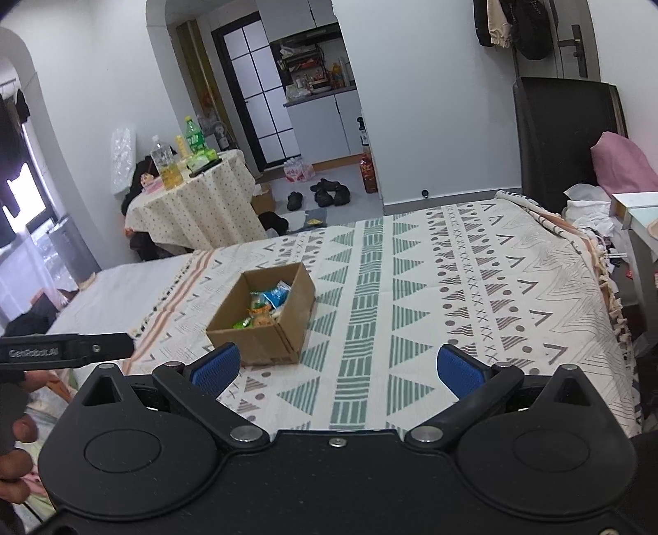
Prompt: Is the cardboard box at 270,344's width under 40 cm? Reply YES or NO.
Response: YES

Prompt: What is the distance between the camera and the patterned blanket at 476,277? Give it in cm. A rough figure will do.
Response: 58 cm

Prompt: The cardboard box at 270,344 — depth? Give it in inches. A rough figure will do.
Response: 19 in

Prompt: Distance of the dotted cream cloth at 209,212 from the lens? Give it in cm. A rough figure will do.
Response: 112 cm

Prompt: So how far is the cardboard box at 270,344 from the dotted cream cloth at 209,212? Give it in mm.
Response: 824 mm

